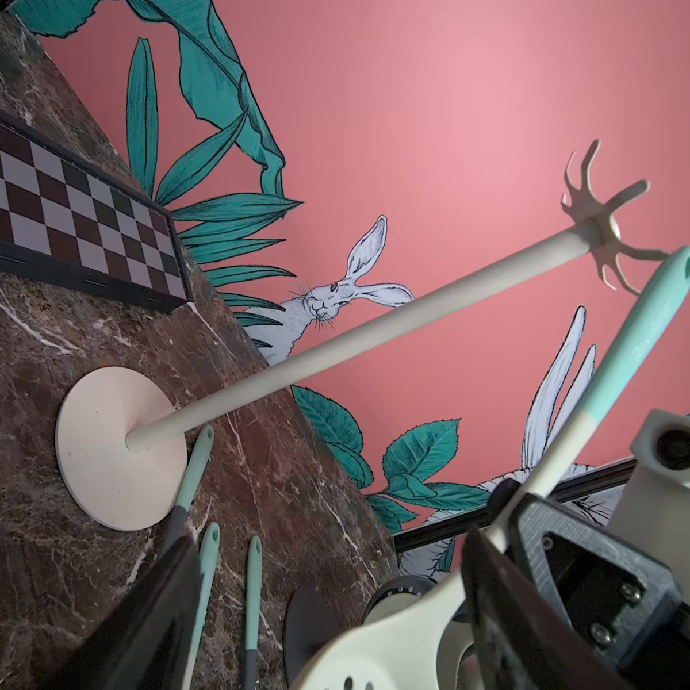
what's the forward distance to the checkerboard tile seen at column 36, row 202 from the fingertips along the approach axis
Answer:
10.5 in
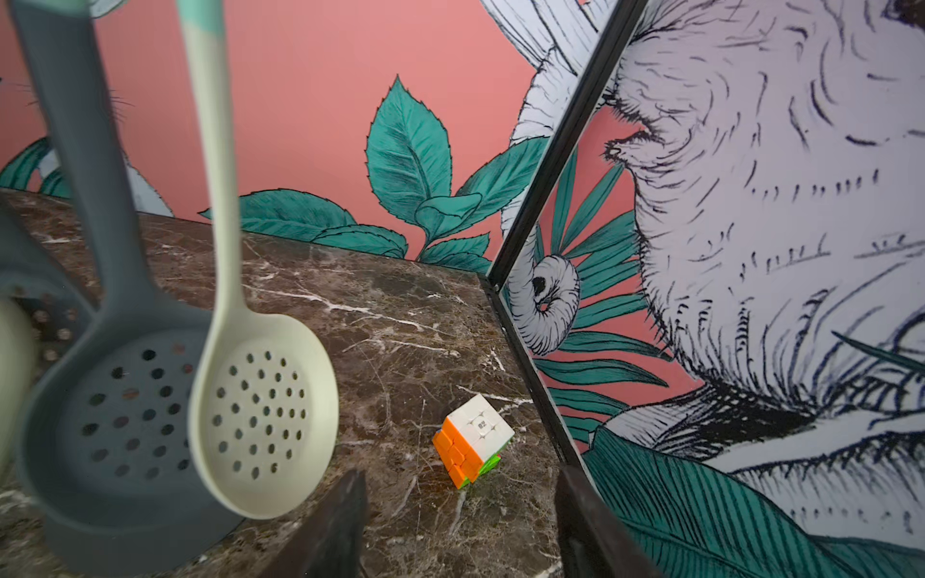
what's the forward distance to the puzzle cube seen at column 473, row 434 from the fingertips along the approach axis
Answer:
6.7 in
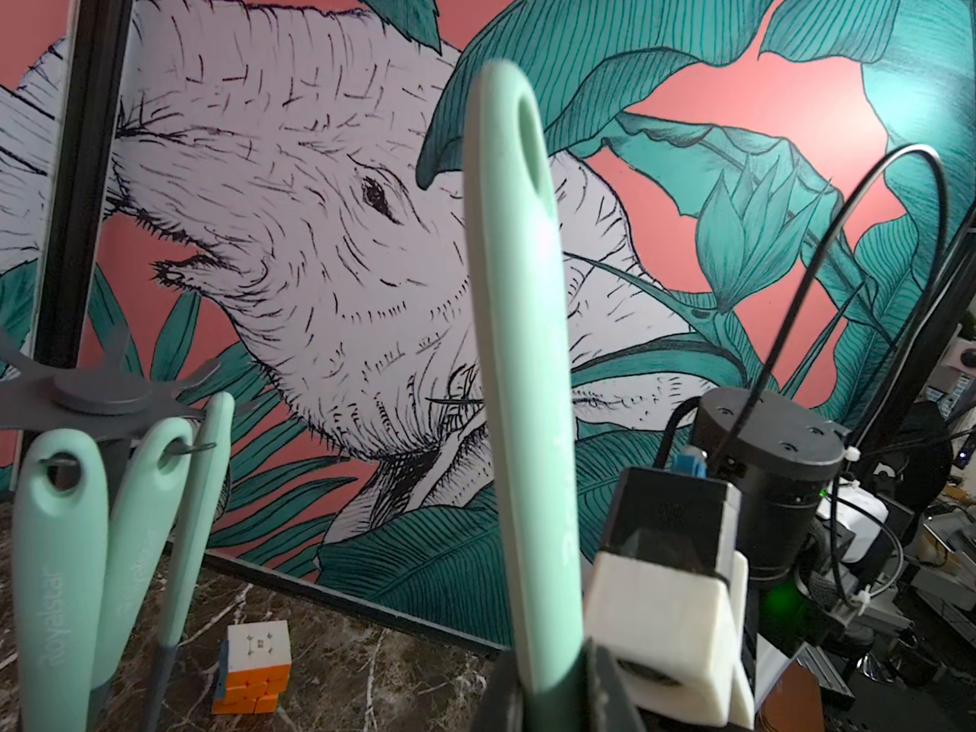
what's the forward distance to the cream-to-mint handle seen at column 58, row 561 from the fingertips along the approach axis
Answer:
2.1 in
